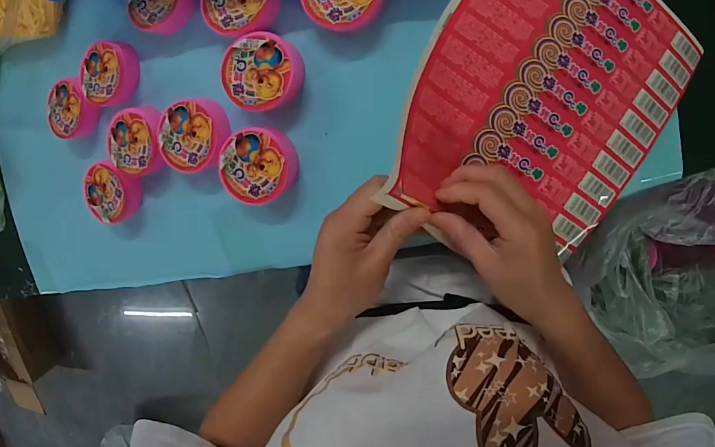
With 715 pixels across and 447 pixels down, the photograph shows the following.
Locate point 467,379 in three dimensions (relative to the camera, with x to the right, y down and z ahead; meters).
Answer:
(0.064, 0.094, 0.234)

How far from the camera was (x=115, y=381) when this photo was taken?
146.5 cm

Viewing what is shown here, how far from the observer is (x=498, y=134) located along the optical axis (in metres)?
0.307

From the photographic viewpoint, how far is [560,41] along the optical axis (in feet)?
0.901

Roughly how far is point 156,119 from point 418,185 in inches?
9.26

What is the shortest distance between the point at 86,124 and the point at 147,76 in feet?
0.282

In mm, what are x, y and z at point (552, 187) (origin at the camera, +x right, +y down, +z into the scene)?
(160, -28, 321)

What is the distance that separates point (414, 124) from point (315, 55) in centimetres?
11.3

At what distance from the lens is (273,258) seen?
0.389m

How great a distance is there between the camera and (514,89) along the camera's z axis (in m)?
0.295

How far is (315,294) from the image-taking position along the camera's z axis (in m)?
0.292

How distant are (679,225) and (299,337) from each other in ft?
1.631

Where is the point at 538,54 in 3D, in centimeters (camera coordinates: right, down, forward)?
(13.8, -12.8, 28.2)

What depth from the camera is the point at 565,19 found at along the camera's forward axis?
26.7 centimetres

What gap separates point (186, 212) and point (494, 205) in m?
0.282

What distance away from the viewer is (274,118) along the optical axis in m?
0.347

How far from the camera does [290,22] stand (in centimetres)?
32.0

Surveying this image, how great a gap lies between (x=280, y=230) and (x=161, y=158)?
0.418 feet
